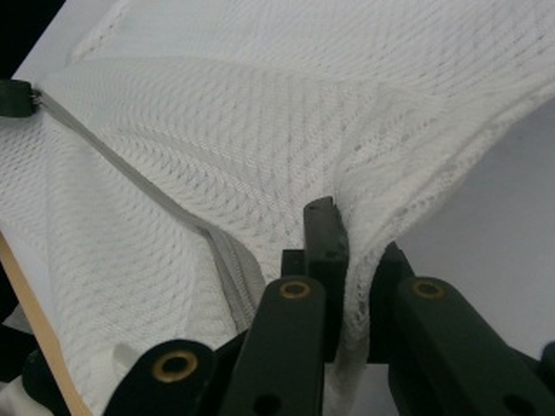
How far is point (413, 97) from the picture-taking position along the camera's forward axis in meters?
0.153

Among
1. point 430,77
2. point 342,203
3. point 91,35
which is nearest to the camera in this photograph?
point 342,203

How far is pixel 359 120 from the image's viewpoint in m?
0.162

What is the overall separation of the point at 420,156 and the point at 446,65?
7.4cm

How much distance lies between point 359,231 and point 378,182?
23 mm

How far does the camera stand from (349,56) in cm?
19.0

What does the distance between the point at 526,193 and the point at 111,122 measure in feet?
0.798

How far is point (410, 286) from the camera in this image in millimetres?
71

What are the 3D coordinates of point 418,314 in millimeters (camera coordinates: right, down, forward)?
(24, 18, 63)

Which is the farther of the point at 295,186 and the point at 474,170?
the point at 295,186

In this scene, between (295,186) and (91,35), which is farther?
(91,35)

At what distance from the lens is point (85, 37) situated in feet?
1.202

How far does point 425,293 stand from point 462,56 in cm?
13.0

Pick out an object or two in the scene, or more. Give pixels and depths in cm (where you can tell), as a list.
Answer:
- white mesh (356, 260)
- zipper (228, 260): 16.9 cm

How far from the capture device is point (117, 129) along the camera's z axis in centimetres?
25.3

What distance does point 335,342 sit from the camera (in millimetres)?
85

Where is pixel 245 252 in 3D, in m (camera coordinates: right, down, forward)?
(-0.013, 0.019, 0.164)

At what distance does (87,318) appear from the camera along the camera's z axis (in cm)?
19.3
